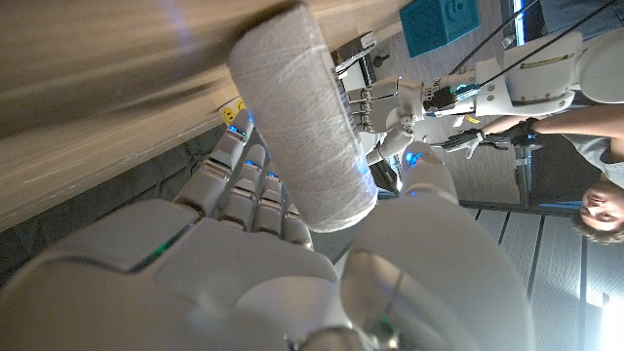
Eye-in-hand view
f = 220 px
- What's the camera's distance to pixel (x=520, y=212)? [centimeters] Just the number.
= 166.7
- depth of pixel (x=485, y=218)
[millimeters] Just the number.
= 1764
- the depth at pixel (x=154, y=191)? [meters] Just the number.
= 0.657
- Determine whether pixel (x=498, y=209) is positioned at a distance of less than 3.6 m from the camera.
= yes
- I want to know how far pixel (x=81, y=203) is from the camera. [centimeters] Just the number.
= 55.4
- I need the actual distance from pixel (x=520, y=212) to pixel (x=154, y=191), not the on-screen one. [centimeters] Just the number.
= 234.1
